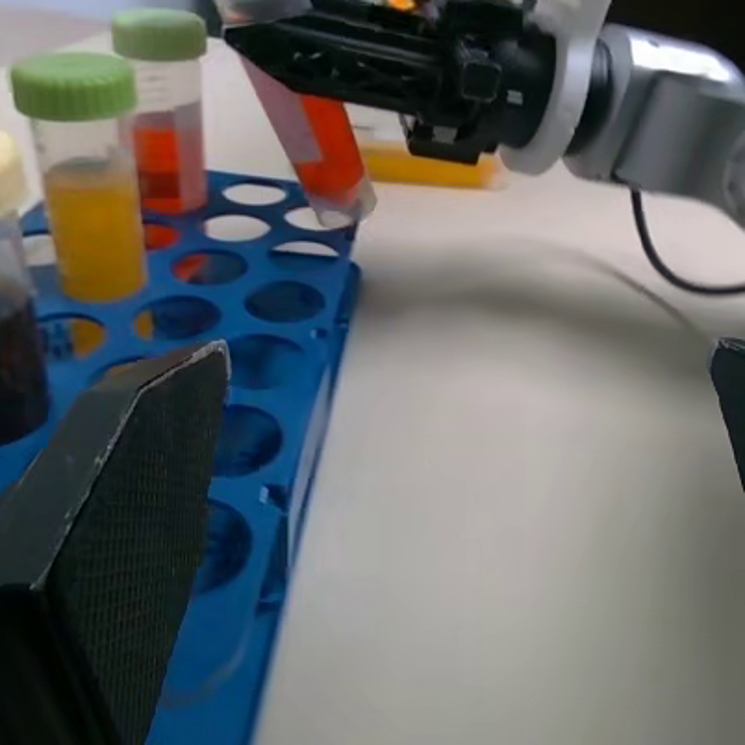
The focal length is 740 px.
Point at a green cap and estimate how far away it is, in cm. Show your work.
Pixel: (56, 86)
Endpoints: (12, 87), (134, 87)
Size in pixels = 134 − 12 = 122 px
Physical size ≈ 3.3 cm
Distance = focal length × physical size ÷ size in pixels = 740 × 3.3 ÷ 122 = 20.0 cm
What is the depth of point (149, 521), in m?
0.07
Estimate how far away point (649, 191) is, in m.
0.29
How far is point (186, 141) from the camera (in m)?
0.29
